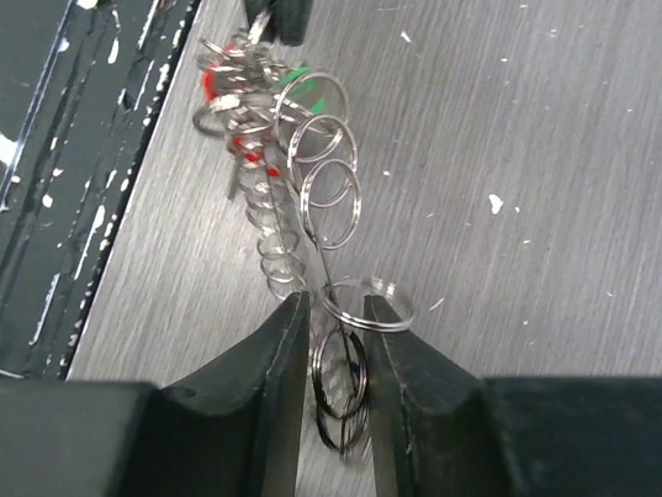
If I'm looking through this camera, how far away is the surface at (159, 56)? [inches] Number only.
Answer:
10
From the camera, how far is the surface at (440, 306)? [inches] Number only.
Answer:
10
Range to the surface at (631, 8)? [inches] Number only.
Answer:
11
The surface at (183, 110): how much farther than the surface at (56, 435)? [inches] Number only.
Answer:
9
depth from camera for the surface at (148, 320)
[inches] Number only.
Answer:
10
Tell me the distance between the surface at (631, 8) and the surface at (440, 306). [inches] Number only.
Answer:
8
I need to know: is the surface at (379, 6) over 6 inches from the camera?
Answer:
yep
